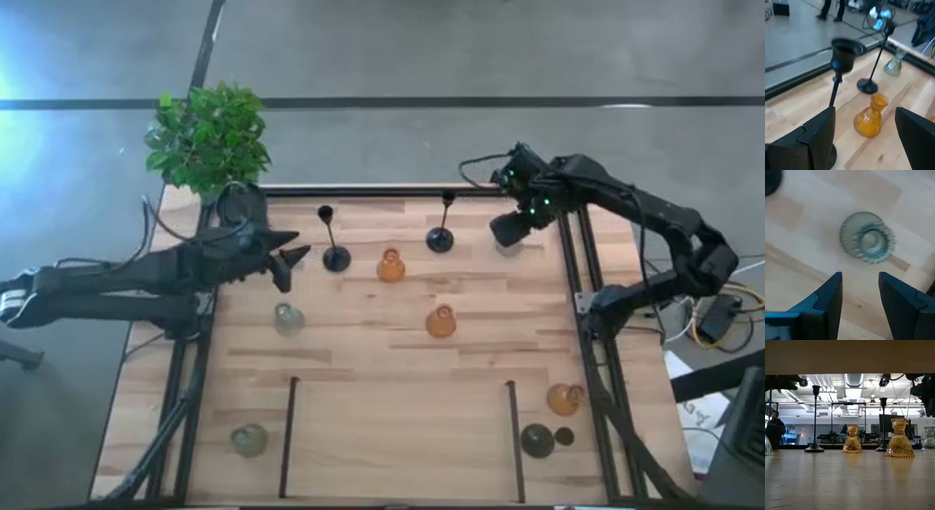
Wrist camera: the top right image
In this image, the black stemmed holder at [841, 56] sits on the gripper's left.
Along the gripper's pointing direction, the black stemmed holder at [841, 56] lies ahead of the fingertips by 4.7 centimeters.
